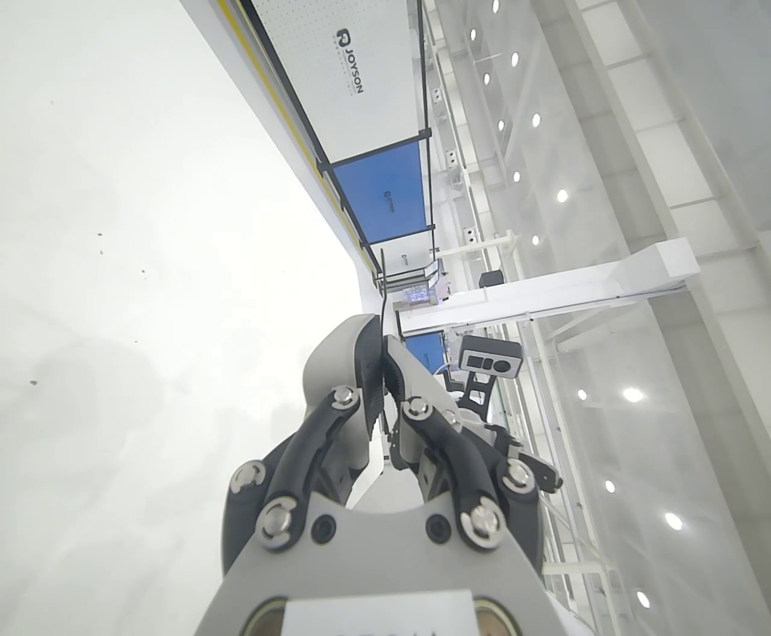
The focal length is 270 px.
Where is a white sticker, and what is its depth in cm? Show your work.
Pixel: (421, 612)
Opposite edges: (285, 613), (474, 613)
Size in the image = 474 - 285 = 189 px
True size ≈ 3.6 cm
Distance from the camera = focal length · true size / size in the image = 270 · 3.6 / 189 = 5.1 cm
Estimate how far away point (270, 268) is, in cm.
34.9
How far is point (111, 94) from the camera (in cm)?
17.9
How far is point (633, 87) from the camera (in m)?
2.94
